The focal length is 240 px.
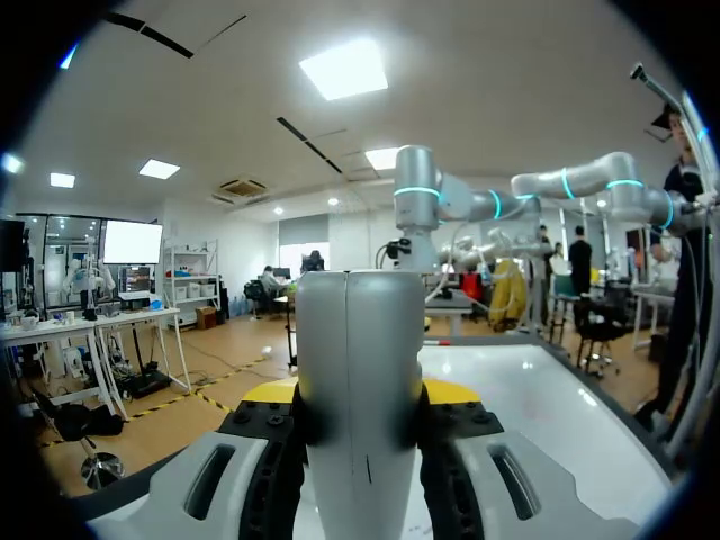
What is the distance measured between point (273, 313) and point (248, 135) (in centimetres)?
371.3

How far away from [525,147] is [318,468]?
11.983 feet

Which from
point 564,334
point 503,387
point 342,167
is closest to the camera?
point 503,387

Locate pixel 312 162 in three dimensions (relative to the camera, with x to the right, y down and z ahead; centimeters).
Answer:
(-79.3, -171.6, 316.7)

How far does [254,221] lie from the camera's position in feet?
17.41

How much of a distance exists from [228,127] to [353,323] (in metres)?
2.91

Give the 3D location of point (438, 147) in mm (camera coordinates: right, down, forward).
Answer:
(977, -1767, 2772)

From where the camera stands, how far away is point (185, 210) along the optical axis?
366.6 centimetres

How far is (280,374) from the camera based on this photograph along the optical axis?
7.027 ft

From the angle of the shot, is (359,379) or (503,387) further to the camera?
(503,387)

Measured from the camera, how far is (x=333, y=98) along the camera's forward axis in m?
1.69

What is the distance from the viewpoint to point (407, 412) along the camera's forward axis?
0.08m

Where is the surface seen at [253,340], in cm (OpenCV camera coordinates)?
(-168.3, 92.7, 321.8)

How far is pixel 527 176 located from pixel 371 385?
85.3 cm

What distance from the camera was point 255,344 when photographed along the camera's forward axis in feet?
9.90

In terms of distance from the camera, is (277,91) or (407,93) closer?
(277,91)

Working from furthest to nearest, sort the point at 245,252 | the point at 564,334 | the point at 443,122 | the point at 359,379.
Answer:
1. the point at 245,252
2. the point at 564,334
3. the point at 443,122
4. the point at 359,379

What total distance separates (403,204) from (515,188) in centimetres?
49.7

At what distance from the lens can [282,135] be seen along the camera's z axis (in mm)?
2336

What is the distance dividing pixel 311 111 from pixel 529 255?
2.47 meters

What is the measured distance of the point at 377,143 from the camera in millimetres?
2725

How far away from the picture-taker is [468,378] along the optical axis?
1.476 feet

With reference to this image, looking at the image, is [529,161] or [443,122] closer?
[443,122]
